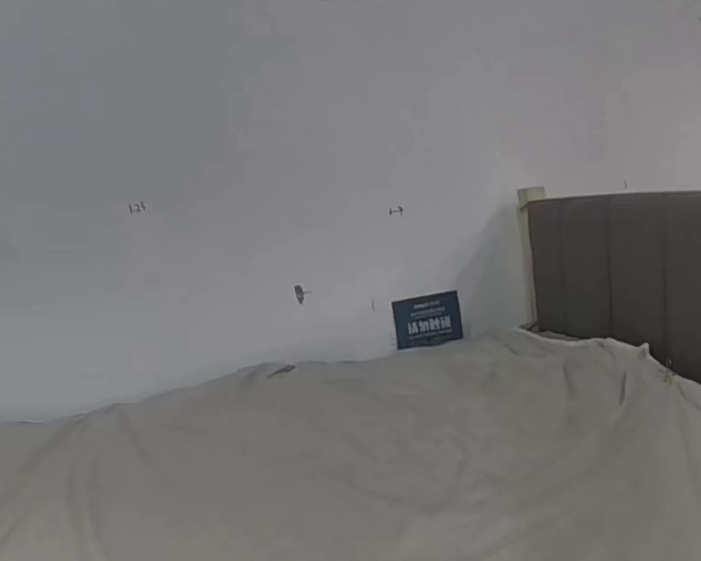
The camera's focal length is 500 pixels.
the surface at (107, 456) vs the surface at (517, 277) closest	The surface at (107, 456)
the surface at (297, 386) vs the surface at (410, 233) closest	The surface at (297, 386)
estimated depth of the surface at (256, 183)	46.0 in
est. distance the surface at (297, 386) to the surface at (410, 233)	19.3 in
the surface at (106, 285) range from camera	43.4 in
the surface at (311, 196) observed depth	47.1 in
